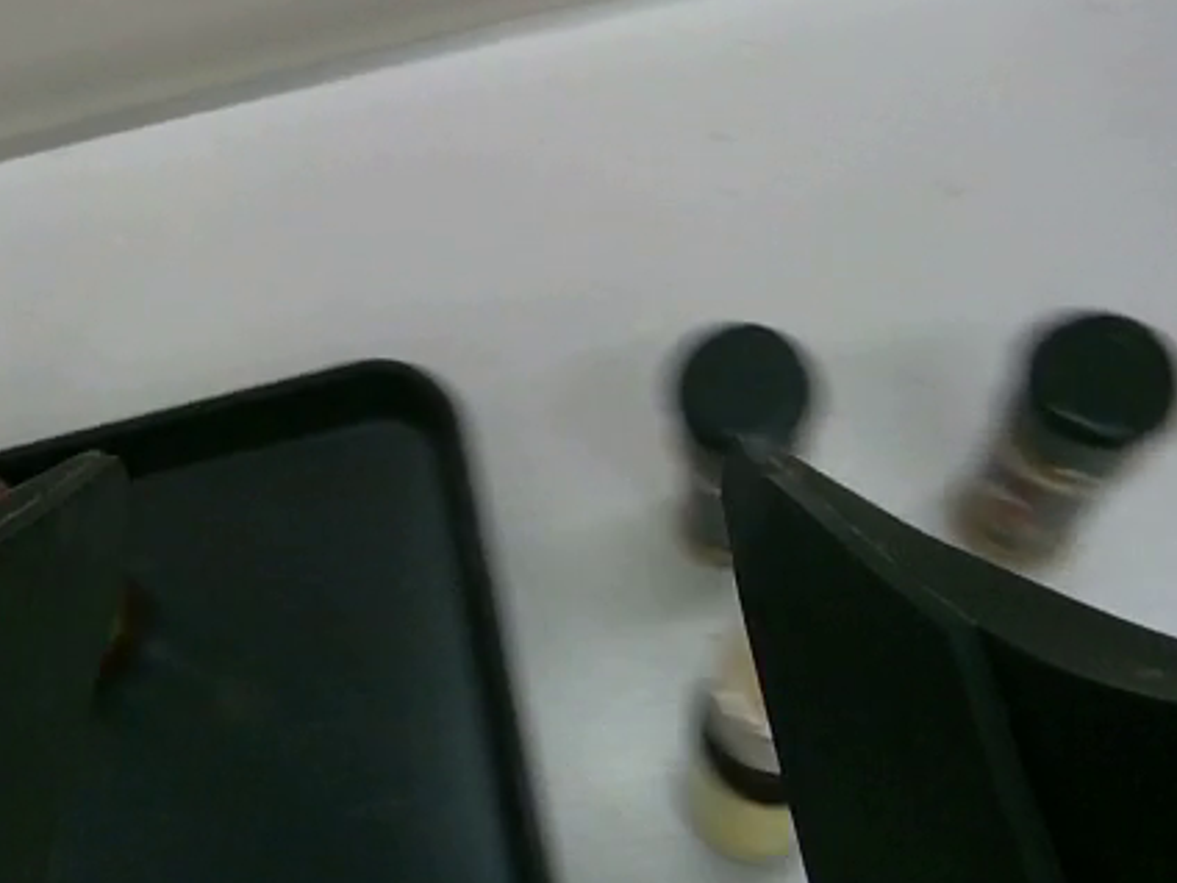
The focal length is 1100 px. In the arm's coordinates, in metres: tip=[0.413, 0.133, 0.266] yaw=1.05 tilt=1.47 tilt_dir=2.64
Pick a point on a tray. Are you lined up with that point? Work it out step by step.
Tray: pixel (303, 809)
Going straight down, the gripper lands at: (606, 809)
Error right in the image ≈ -0.100 m
Error up in the image ≈ 0.004 m
Image right, in the arm's axes = (cos(yaw), sin(yaw)) = (cos(1.05), sin(1.05)) = (0.498, 0.867)
Image up, in the arm's axes = (-sin(yaw), cos(yaw)) = (-0.867, 0.498)
Move = error right * image right + error up * image up = -0.100 * (0.498, 0.867) + 0.004 * (-0.867, 0.498) = (-0.053, -0.085) m
Goal = tip + move = (0.413, 0.133) + (-0.053, -0.085) = (0.360, 0.048) m
Distance to move = sqrt((-0.053)^2 + (-0.085)^2) = 0.100 m
Lined up (within 0.02 m)? 0.100 >= 0.02, so no
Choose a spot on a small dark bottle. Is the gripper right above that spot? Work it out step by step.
Small dark bottle: pixel (1100, 384)
Going straight down, the gripper lands at: (606, 809)
Error right in the image ≈ 0.145 m
Error up in the image ≈ 0.076 m
Image right, in the arm's axes = (cos(yaw), sin(yaw)) = (cos(1.05), sin(1.05)) = (0.498, 0.867)
Image up, in the arm's axes = (-sin(yaw), cos(yaw)) = (-0.867, 0.498)
Move = error right * image right + error up * image up = 0.145 * (0.498, 0.867) + 0.076 * (-0.867, 0.498) = (0.006, 0.164) m
Goal = tip + move = (0.413, 0.133) + (0.006, 0.164) = (0.419, 0.297) m
Distance to move = sqrt(0.006^2 + 0.164^2) = 0.164 m
Lined up (within 0.02 m)? 0.164 >= 0.02, so no
